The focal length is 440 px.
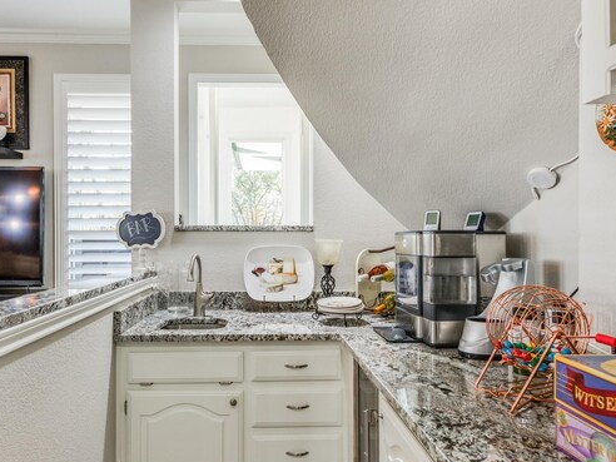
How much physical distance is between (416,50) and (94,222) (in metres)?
2.54

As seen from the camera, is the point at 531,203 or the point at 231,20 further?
the point at 231,20

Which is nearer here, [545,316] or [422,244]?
[545,316]

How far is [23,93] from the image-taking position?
309 centimetres

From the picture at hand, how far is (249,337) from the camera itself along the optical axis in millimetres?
1871

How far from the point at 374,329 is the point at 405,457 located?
33.7 inches

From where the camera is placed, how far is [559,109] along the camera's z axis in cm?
161

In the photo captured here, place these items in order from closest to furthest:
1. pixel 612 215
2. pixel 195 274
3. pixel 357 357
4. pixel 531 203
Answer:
pixel 612 215
pixel 357 357
pixel 531 203
pixel 195 274

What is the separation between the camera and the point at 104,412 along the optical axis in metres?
1.69

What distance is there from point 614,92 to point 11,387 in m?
1.36

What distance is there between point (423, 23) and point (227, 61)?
186 centimetres

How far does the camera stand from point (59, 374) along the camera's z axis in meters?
1.30

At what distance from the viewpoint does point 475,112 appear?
172 centimetres

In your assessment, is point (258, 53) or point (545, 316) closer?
point (545, 316)

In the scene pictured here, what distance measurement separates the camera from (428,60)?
161 cm

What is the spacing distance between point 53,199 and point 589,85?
330cm

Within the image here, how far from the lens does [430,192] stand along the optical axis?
2.07m

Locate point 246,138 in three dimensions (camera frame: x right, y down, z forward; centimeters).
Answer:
(-61, -90, 432)

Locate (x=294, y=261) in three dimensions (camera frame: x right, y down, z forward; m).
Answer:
(-0.08, 0.17, 2.51)

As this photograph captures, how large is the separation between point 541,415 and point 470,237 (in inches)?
31.4

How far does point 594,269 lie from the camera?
1.22 meters

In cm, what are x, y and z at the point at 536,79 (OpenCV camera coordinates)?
(77, -52, 159)

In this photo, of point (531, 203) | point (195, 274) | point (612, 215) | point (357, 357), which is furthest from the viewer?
point (195, 274)
